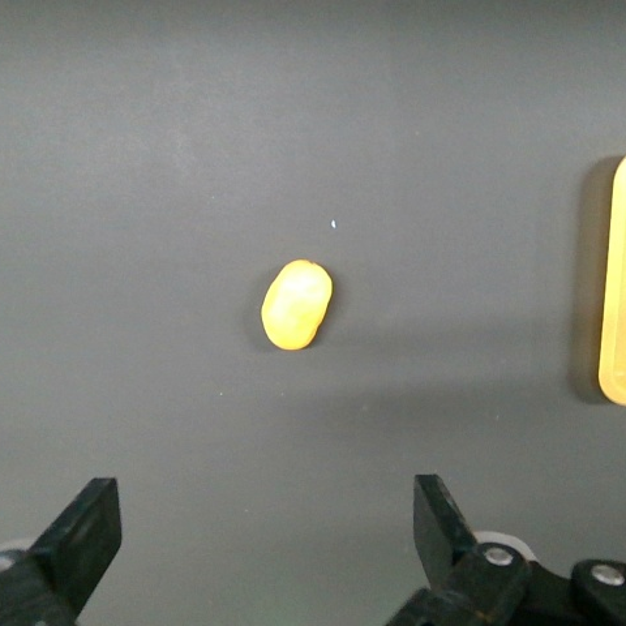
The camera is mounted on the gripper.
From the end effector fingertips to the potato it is 330 mm.
